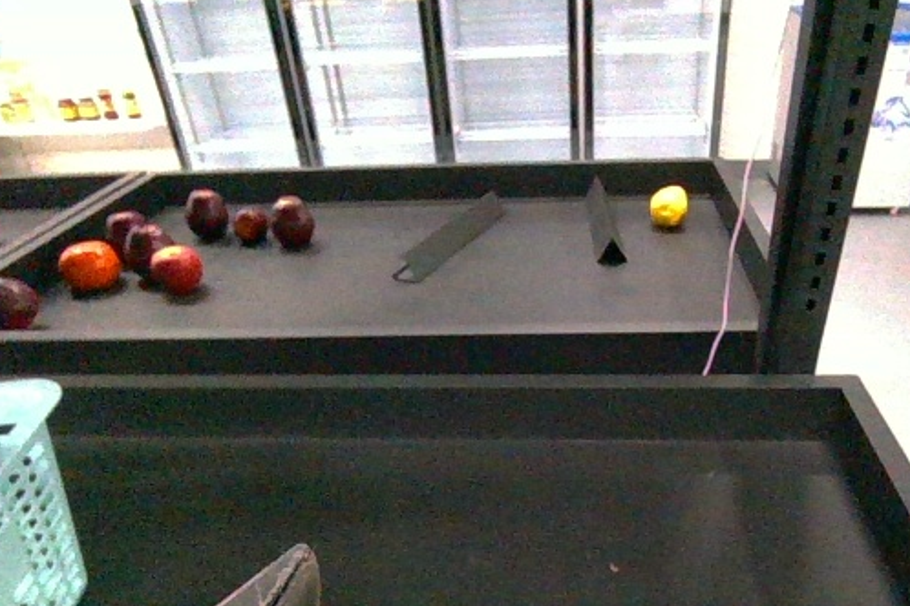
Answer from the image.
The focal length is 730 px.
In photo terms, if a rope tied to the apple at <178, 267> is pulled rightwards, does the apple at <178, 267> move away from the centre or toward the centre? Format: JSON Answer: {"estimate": "toward the centre"}
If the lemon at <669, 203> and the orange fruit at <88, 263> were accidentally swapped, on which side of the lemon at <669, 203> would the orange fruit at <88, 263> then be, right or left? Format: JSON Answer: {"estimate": "right"}
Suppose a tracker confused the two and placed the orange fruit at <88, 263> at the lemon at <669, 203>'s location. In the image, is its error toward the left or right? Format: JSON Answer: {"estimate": "right"}
